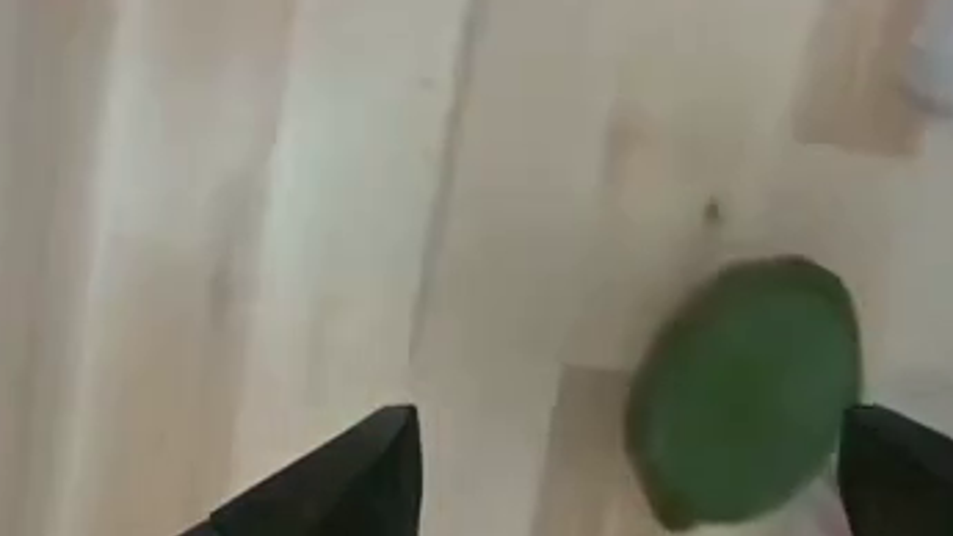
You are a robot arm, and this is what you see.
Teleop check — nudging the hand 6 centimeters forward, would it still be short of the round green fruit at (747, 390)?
yes
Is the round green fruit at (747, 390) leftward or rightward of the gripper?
Right, no doubt.
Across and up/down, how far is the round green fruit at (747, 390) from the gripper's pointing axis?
It's 3.8 centimeters to the right and 4.2 centimeters down in the gripper's frame.
